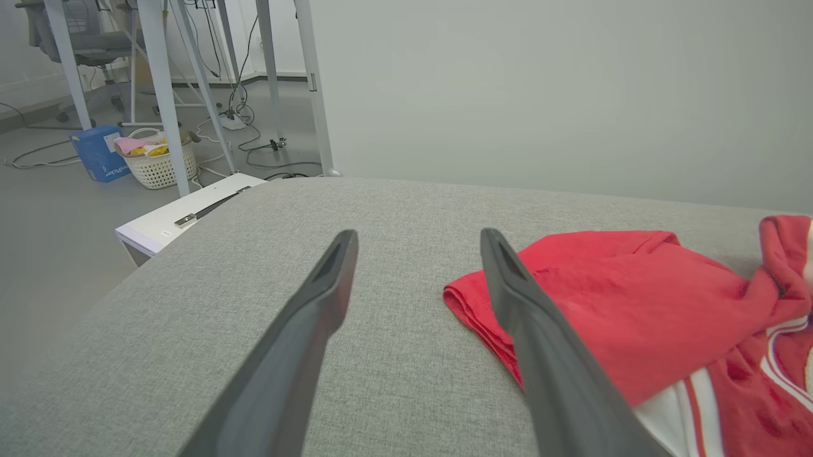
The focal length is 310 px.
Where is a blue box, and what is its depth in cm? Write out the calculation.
Pixel: (91, 141)
Opposite edges: (93, 128), (110, 180)
Apparent size = sqrt((110 - 93)**2 + (180 - 128)**2) = 55 px
True size ~ 21.0 cm
Distance from the camera = focal length * true size / apparent size = 310 * 21.0 / 55 = 118.4 cm
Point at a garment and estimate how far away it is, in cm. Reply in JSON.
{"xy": [695, 334], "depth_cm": 16.1}
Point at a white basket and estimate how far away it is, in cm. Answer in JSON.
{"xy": [150, 169], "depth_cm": 113.3}
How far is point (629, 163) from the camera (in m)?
0.571
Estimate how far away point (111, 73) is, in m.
1.890
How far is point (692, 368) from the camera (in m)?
0.155
